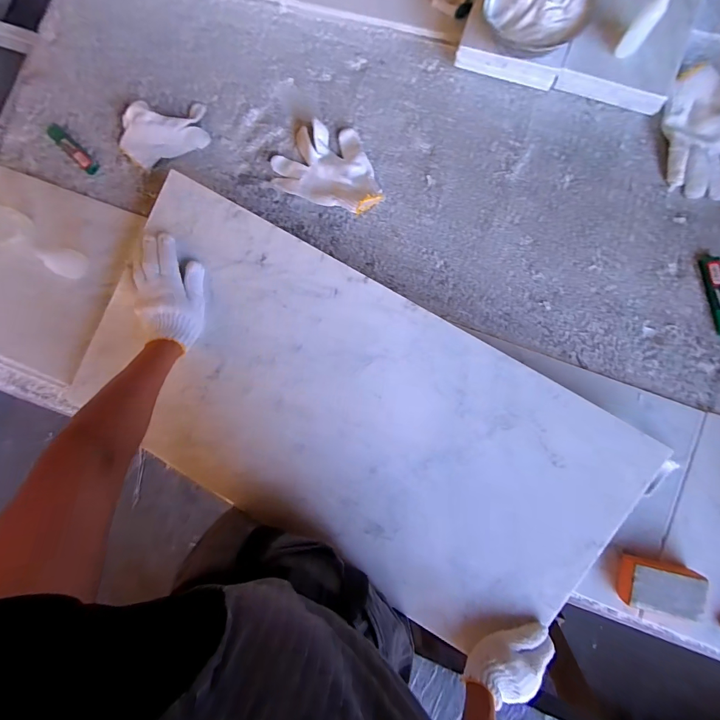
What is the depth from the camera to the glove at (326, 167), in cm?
58.8
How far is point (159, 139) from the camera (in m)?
0.590
